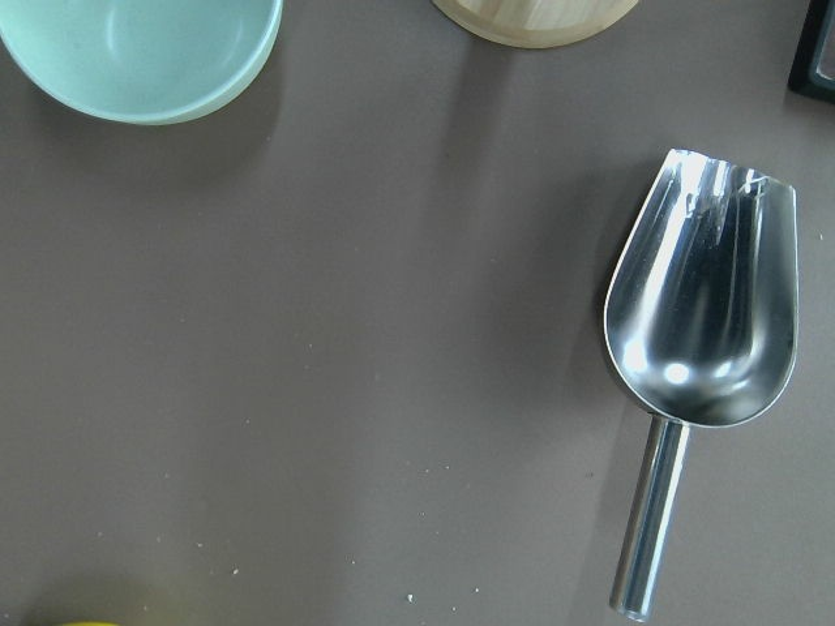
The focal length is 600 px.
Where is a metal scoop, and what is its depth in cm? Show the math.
Location: (699, 318)
Edge pixels: (625, 384), (783, 388)
Size in the image = sqrt((783 - 625)^2 + (388 - 384)^2) = 158 px
Actual size ≈ 7.8 cm
Depth = focal length * actual size / size in the image = 600 * 7.8 / 158 = 29.6 cm
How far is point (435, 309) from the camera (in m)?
0.335
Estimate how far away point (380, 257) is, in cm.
33.4
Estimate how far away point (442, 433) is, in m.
0.336
